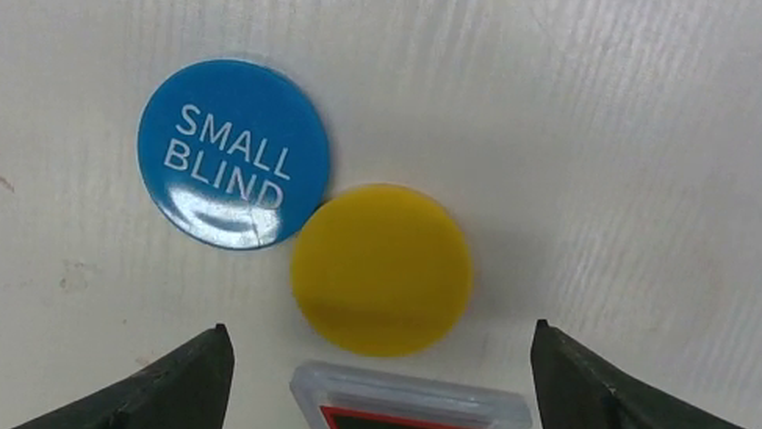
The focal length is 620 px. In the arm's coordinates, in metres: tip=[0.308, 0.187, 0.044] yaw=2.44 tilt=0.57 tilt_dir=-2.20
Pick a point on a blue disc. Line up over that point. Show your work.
Blue disc: at (233, 154)
Spot straight below the gripper: (389, 303)
Offset right in the image ≈ -0.040 m
Offset up in the image ≈ 0.042 m
Image right, in the arm's axes = (cos(yaw), sin(yaw)) = (cos(2.44), sin(2.44)) = (-0.764, 0.645)
Image up, in the arm's axes = (-sin(yaw), cos(yaw)) = (-0.645, -0.764)
Move = offset right × image right + offset up × image up = -0.040 × (-0.764, 0.645) + 0.042 × (-0.645, -0.764) = (0.003, -0.058) m
New position = tip + move = (0.308, 0.187) + (0.003, -0.058) = (0.311, 0.129) m
Distance to move = √(0.003² + (-0.058)²) = 0.058 m
Lined up to begin with (within 0.02 m)? 0.058 ≥ 0.02, so no
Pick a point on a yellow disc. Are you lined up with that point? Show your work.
Yellow disc: at (381, 270)
Spot straight below the gripper: (389, 303)
Offset right in the image ≈ -0.002 m
Offset up in the image ≈ 0.010 m
Image right, in the arm's axes = (cos(yaw), sin(yaw)) = (cos(2.44), sin(2.44)) = (-0.764, 0.645)
Image up, in the arm's axes = (-sin(yaw), cos(yaw)) = (-0.645, -0.764)
Move = offset right × image right + offset up × image up = -0.002 × (-0.764, 0.645) + 0.010 × (-0.645, -0.764) = (-0.005, -0.009) m
New position = tip + move = (0.308, 0.187) + (-0.005, -0.009) = (0.303, 0.178) m
Distance to move = √((-0.005)² + (-0.009)²) = 0.010 m
Lined up (within 0.02 m)? 0.010 < 0.02, so yes
